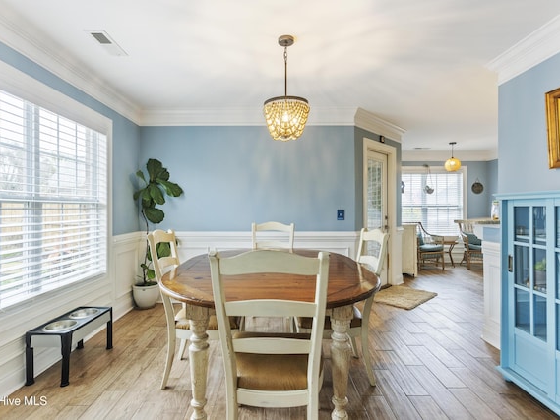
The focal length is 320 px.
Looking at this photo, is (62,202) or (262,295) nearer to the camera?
(262,295)

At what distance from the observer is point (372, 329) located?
3.16 metres

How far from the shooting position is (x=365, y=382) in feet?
7.21

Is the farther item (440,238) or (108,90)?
(440,238)

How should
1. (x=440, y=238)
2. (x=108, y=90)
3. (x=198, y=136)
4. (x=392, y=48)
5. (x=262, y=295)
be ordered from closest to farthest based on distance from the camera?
(x=262, y=295), (x=392, y=48), (x=108, y=90), (x=198, y=136), (x=440, y=238)

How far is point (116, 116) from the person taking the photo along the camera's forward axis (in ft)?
11.4

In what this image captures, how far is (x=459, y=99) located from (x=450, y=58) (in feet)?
4.06

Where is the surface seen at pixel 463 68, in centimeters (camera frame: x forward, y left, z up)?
(287, -165, 128)

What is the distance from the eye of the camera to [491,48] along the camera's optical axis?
2517 millimetres

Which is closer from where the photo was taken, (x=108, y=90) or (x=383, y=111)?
(x=108, y=90)

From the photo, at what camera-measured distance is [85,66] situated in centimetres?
276

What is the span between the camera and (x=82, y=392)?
2015mm

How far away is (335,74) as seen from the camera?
2.96 meters

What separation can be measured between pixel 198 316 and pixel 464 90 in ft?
11.6

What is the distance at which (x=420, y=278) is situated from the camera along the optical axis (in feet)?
17.8

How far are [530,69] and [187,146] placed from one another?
3483 millimetres

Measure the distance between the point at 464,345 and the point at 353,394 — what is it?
1.36 meters

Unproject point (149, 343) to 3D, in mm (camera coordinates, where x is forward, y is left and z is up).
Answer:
(2766, 1159, -1185)

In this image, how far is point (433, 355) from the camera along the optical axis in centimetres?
260

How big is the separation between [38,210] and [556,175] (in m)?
3.75

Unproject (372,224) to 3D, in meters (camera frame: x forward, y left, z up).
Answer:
(4.62, -1.35, -0.22)

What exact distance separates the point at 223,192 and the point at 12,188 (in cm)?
222

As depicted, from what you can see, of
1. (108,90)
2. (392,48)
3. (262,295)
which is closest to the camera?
(262,295)
